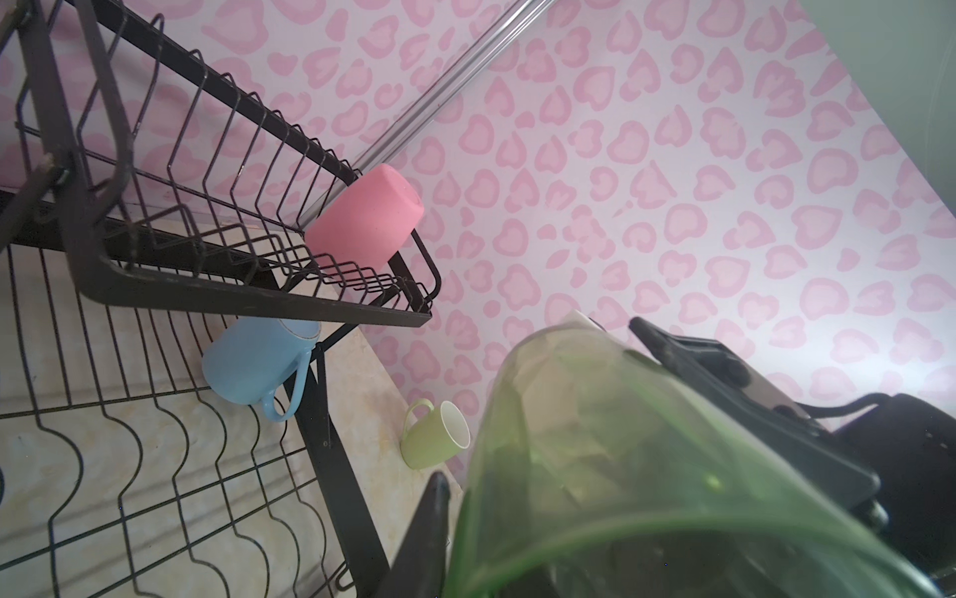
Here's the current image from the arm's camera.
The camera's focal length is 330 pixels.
forward distance from fingertips along the gripper's pointing direction to the light blue mug - 220 millimetres
required lateral move for the pink tumbler - Left
the light blue mug left-right relation to gripper - Left
gripper advance to level with the pink tumbler - 244 millimetres
